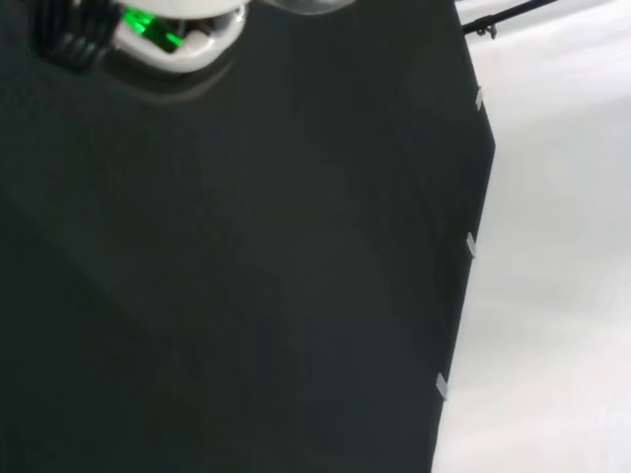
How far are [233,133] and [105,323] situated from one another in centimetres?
17.9

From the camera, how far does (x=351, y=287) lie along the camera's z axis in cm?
61.0

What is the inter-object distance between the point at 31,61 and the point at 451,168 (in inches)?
26.53

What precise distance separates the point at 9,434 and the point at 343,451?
353 mm

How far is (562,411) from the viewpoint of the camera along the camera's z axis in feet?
2.606

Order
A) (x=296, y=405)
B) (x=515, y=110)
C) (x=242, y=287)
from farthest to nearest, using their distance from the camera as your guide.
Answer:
(x=515, y=110) → (x=296, y=405) → (x=242, y=287)

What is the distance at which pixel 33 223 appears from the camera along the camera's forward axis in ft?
1.030

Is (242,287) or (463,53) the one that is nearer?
(242,287)

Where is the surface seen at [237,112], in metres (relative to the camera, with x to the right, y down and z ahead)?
(-0.062, -0.096, 0.463)

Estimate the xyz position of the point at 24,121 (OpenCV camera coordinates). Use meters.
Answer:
(-0.151, -0.060, 0.312)

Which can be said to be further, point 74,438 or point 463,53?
point 463,53

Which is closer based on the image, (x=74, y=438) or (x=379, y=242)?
(x=74, y=438)

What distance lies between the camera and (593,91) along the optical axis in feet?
3.632

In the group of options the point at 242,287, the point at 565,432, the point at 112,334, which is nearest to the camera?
the point at 112,334

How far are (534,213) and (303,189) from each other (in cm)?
59.5

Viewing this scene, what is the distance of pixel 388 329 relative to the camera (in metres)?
0.682

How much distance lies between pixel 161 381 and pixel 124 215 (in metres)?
0.108

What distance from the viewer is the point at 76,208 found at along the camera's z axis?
337 millimetres

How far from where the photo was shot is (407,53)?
0.771m

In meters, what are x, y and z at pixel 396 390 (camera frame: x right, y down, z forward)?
(0.090, 0.177, 0.696)

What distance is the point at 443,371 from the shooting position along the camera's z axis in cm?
82.6

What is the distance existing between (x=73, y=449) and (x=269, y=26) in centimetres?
35.4

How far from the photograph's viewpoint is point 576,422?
0.779 m
